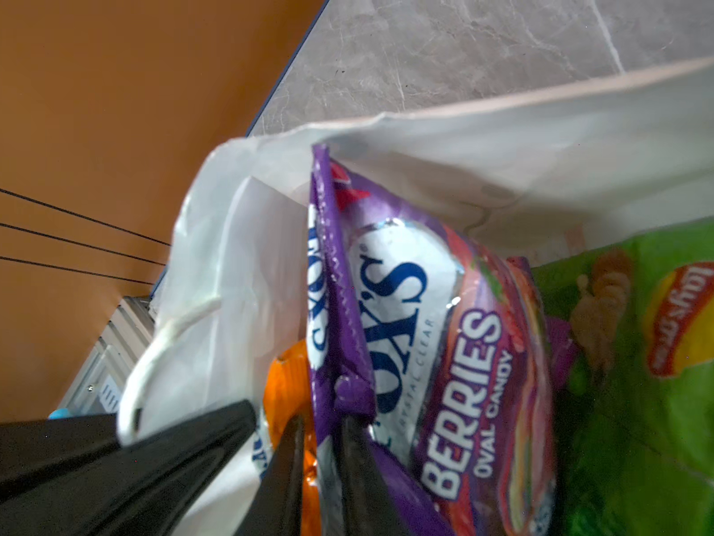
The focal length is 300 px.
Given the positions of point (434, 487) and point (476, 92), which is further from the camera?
point (476, 92)

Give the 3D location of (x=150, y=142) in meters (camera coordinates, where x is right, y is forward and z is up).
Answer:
(-0.278, 0.368, 0.158)

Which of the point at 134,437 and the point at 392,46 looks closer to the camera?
the point at 134,437

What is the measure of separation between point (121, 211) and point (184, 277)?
427mm

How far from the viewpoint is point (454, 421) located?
0.090 m

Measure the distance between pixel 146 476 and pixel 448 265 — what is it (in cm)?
9.2

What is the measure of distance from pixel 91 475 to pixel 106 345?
0.511 metres

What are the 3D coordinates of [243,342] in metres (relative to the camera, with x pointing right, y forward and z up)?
(-0.036, 0.091, -0.022)

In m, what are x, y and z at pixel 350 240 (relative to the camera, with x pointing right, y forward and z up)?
(-0.002, 0.087, 0.008)

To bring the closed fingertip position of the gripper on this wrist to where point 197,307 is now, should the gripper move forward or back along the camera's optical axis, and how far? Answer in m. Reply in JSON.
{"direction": "back", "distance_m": 0.020}

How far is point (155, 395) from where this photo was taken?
0.071 metres

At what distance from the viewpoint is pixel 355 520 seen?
6.2cm

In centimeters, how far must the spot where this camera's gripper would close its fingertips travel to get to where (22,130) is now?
41.0

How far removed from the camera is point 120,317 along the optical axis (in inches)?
17.35

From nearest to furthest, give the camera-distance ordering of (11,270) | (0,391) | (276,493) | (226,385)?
(276,493), (226,385), (11,270), (0,391)

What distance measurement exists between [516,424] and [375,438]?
0.148 feet

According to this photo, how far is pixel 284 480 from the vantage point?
0.067m

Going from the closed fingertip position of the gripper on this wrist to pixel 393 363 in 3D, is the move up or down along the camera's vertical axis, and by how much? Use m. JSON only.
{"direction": "up", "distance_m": 0.022}

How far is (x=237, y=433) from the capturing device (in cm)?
9.0

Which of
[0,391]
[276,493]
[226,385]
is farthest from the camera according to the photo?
[0,391]

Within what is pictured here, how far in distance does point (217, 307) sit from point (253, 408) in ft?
0.115

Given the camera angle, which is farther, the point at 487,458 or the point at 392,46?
the point at 392,46

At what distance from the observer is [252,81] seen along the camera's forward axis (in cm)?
44.5

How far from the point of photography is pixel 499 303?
9.1cm

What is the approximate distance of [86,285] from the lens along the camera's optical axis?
1.281ft

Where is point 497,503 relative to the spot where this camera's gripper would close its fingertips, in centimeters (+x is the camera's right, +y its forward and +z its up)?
(5.3, 0.0, -1.6)

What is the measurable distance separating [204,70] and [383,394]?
1.509 ft
